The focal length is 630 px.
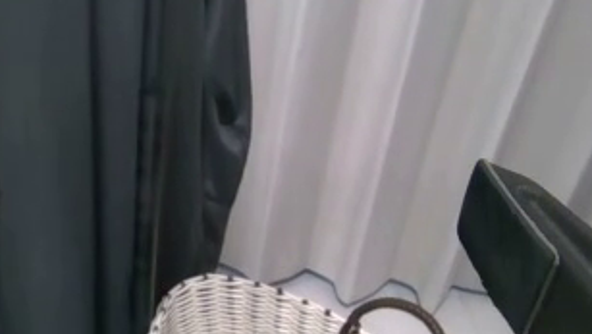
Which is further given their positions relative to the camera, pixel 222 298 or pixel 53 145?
pixel 222 298

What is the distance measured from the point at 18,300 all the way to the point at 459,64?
1009 millimetres

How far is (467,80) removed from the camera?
133.4 cm

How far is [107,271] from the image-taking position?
0.662m

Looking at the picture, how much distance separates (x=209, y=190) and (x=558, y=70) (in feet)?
2.813

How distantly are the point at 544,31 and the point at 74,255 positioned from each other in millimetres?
1040

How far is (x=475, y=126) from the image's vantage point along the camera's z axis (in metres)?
1.383

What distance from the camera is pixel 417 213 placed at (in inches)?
59.15

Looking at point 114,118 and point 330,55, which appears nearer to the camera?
point 114,118

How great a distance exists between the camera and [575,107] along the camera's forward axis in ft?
4.528

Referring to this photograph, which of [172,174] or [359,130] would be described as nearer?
[172,174]

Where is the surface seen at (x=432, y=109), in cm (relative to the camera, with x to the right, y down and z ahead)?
(27.3, -11.9, 135.7)

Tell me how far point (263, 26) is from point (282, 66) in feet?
0.288

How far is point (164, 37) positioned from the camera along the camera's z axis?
0.590 meters

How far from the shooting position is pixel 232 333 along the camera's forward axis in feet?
2.782

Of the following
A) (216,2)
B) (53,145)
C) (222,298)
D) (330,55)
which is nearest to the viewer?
(53,145)

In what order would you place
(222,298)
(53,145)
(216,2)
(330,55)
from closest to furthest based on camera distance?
(53,145) → (216,2) → (222,298) → (330,55)

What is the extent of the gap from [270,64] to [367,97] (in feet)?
0.704

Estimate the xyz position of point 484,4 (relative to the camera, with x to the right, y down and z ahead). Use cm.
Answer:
(34.5, -30.4, 125.8)

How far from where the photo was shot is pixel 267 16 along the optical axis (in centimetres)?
119.2

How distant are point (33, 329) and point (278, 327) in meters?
0.342

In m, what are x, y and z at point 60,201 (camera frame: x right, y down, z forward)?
(-0.220, 0.032, 0.555)

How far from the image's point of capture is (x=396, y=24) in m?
1.232
